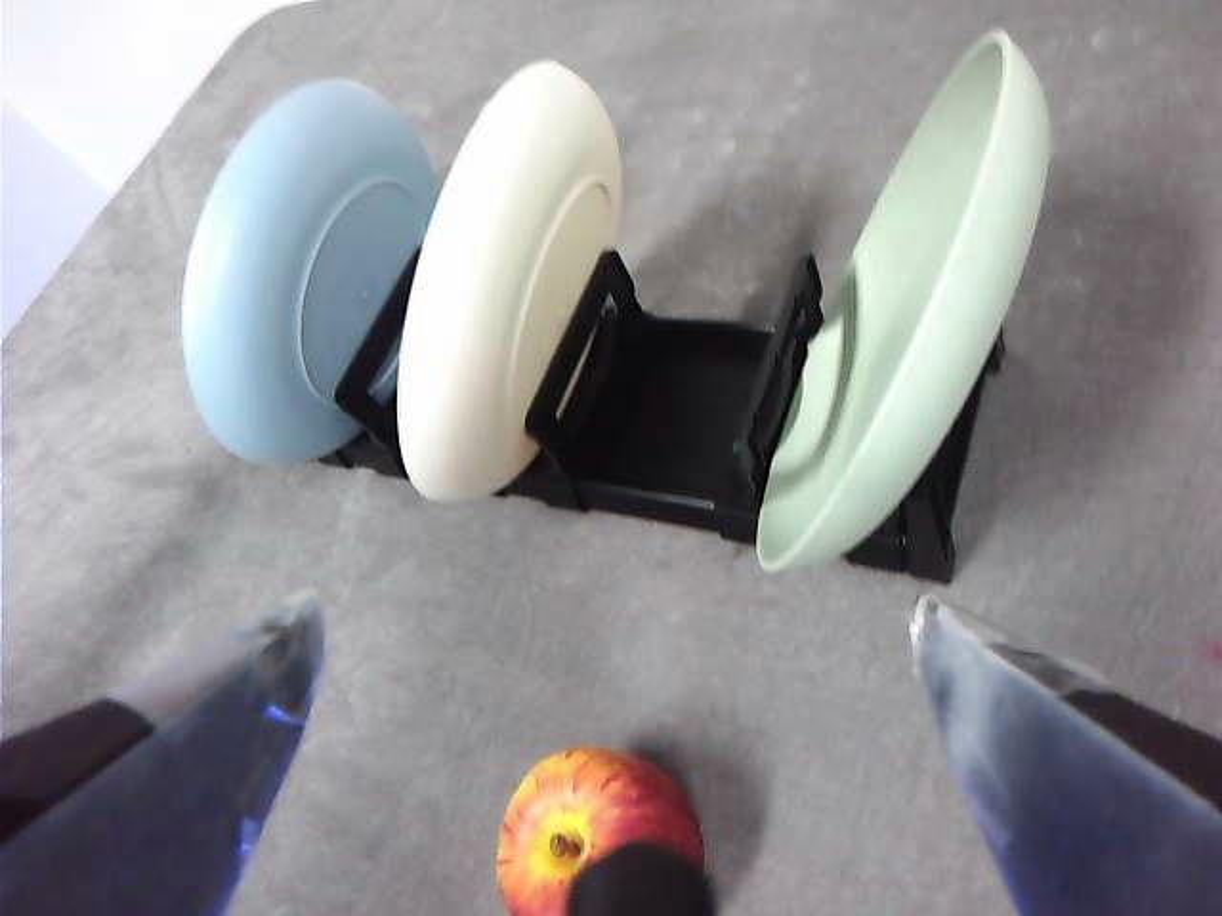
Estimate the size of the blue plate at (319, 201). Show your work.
Real size ≈ 18.4 cm
Opposite edges: (235, 453), (360, 84)
Size in the image = √((360 − 235)² + (453 − 84)²) = 390 px
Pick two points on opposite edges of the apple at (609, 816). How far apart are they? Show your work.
Real size ≈ 7.1 cm
Opposite edges: (496, 855), (684, 791)
Size in the image = √((684 − 496)² + (855 − 791)²) = 199 px
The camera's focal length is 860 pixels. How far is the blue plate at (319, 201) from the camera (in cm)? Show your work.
Depth = focal length × real size / size in the image = 860 × 18.4 / 390 = 40.6 cm
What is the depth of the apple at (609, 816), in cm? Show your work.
Depth = focal length × real size / size in the image = 860 × 7.1 / 199 = 30.7 cm
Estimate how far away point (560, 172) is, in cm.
32.7
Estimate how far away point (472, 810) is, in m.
0.382
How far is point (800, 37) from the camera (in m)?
0.571
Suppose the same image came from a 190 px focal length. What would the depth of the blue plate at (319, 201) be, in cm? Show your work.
Depth = focal length × real size / size in the image = 190 × 18.4 / 390 = 9.0 cm
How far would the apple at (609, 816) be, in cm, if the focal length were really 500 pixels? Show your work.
Depth = focal length × real size / size in the image = 500 × 7.1 / 199 = 17.8 cm
